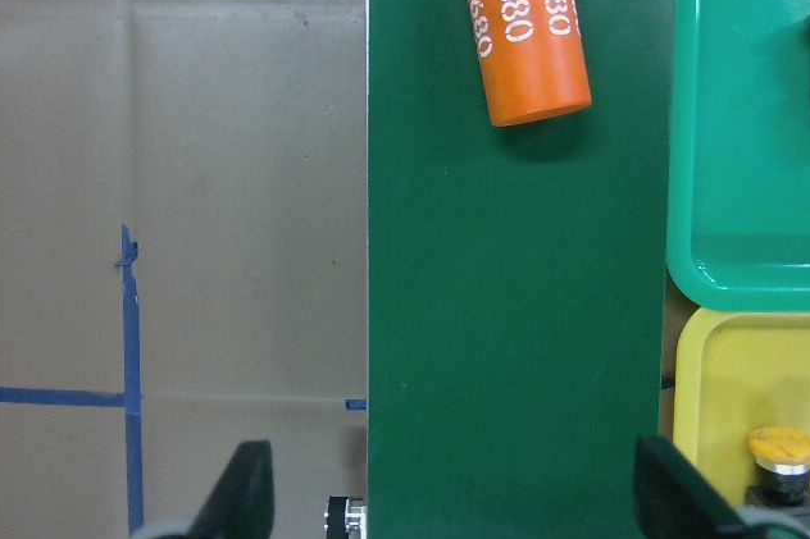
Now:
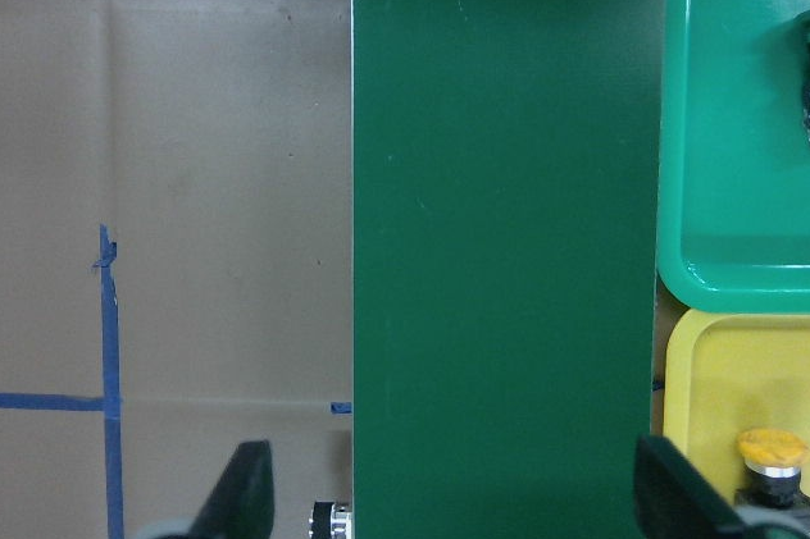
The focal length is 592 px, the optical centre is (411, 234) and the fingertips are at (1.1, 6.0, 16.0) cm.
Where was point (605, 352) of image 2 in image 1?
[615, 352]
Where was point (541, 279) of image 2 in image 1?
[552, 281]
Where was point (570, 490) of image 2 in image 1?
[579, 491]
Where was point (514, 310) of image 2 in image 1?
[525, 312]
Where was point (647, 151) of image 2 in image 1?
[658, 152]
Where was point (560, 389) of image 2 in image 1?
[570, 390]
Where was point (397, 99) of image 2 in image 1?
[412, 103]
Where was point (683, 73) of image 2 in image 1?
[693, 74]
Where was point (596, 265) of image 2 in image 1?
[606, 266]
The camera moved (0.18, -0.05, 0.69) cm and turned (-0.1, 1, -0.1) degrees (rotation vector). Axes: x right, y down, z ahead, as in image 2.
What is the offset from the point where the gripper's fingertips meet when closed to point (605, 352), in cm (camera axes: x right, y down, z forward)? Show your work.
In image 1: (615, 352)
Lens distortion: small
With the camera's turn undone = (615, 352) rotated by (0.1, -1, 0.1) degrees = (603, 351)
Disparity in x = 603 - 605 = -2 px, too small to triangulate
Estimated depth ≈ 29.2 cm
Right of the camera = (x - centre x) * depth / focal length = (605 - 411) * 29.2 / 592 = 9.6 cm
Down from the camera = (y - centre y) * depth / focal length = (352 - 234) * 29.2 / 592 = 5.8 cm
Offset = (right, down, depth) - fingertips = (9.6, 5.8, 29.2) - (1.1, 6.0, 16.0) = (8.5, -0.2, 13.2) cm
Is that point where the fingertips would close? no
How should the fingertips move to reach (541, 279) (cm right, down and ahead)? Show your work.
In image 1: (552, 281)
Lens distortion: small
With the camera's turn undone = (552, 281) rotated by (0.1, -1, 0.1) degrees = (541, 280)
Disparity in y = 280 - 279 = 1 px, too small to triangulate
Estimated depth ≈ 28.9 cm
Right of the camera = (x - centre x) * depth / focal length = (541 - 411) * 28.9 / 592 = 6.3 cm
Down from the camera = (y - centre y) * depth / focal length = (279 - 234) * 28.9 / 592 = 2.2 cm
Offset = (right, down, depth) - fingertips = (6.3, 2.2, 28.9) - (1.1, 6.0, 16.0) = (5.2, -3.8, 12.9) cm
Is that point where the fingertips would close? no
